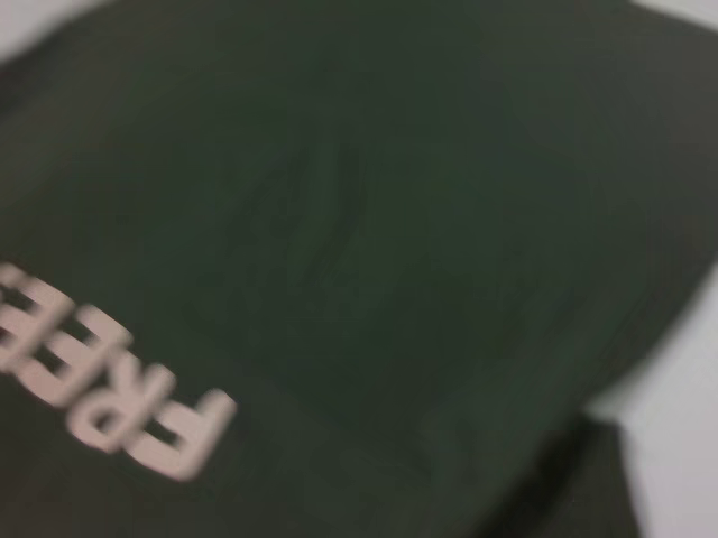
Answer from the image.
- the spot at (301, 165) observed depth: 471 mm.
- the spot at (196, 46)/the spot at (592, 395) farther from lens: The spot at (196, 46).
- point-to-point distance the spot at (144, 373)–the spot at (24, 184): 184 mm.
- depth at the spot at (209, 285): 402 mm.
